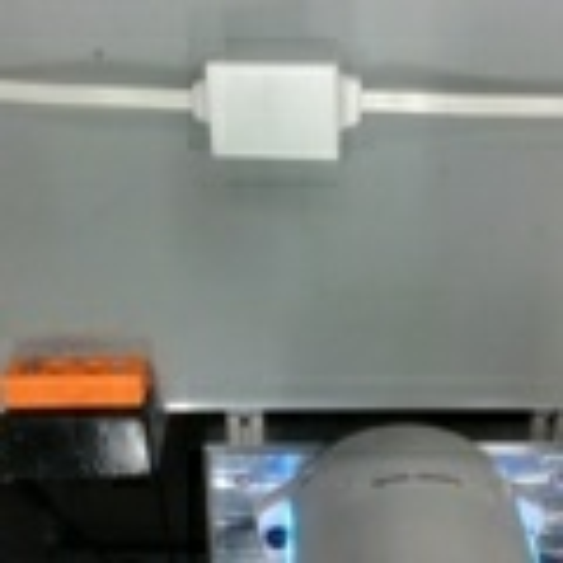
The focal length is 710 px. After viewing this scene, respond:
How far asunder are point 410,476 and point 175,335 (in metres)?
0.182

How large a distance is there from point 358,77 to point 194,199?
0.076 meters

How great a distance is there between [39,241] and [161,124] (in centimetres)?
6.8

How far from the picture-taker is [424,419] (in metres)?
0.448

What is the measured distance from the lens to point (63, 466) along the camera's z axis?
307mm

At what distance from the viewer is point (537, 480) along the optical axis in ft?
1.530

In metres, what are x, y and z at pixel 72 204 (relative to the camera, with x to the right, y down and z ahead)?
(-0.089, -0.038, 0.273)

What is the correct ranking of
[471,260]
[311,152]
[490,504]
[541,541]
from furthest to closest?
[541,541]
[490,504]
[471,260]
[311,152]

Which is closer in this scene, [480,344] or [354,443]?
[480,344]

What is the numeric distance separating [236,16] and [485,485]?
0.986 ft

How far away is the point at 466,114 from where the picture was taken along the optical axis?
0.256 metres

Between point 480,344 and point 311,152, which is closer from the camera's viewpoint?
point 311,152

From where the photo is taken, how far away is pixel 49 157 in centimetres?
26.6

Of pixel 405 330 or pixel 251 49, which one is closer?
pixel 251 49

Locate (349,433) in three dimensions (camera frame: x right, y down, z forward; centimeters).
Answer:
(2.8, 8.2, 44.7)

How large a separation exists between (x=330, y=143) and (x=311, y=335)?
9.0cm

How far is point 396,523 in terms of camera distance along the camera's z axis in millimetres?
384

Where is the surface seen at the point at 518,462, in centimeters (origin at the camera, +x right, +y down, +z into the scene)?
(13.8, 10.2, 46.1)

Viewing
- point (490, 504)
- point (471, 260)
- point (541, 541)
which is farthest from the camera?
point (541, 541)

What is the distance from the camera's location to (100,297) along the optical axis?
0.951 ft

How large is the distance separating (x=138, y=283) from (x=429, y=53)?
0.464ft

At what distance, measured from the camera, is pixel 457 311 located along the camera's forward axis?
11.59 inches

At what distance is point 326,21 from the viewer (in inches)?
9.78
